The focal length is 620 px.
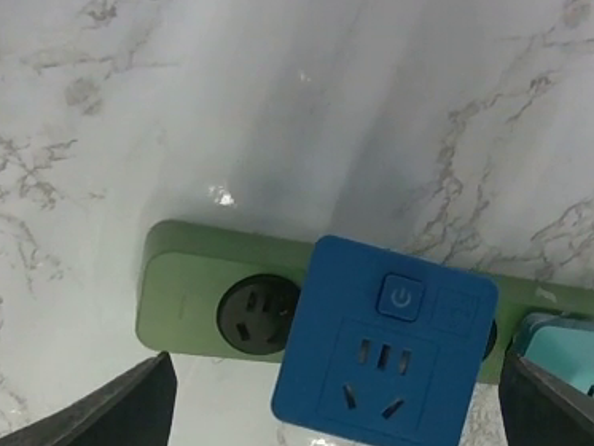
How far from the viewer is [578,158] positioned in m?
0.28

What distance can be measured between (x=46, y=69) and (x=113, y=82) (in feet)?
0.07

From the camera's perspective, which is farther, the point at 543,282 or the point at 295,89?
the point at 543,282

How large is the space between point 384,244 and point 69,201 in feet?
0.43

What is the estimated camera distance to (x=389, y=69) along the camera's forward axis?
25.0 cm

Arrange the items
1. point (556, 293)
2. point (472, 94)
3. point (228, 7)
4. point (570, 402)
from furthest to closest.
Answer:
1. point (556, 293)
2. point (472, 94)
3. point (228, 7)
4. point (570, 402)

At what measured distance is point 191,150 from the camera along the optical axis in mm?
250

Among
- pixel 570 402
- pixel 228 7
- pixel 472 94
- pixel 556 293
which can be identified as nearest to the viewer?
pixel 570 402

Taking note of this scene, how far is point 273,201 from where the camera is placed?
0.26 m

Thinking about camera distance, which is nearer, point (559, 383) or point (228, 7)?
point (559, 383)

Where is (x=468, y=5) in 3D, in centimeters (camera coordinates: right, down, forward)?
(6.7, -8.4, 24.5)

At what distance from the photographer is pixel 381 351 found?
0.604 ft

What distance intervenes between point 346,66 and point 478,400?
0.19m

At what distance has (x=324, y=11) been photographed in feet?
0.78

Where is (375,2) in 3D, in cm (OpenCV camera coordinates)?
(3.0, -8.2, 23.9)

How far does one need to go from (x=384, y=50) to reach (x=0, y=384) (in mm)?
217

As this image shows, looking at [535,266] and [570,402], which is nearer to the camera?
[570,402]

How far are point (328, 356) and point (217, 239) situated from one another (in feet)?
0.28

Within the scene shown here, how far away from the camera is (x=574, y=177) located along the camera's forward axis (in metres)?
0.28

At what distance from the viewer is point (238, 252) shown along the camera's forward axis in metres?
0.25

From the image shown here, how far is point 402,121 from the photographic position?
25.9 centimetres

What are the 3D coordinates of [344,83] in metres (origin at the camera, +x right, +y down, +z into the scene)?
(0.019, -0.054, 0.249)

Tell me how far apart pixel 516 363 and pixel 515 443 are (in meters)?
0.02
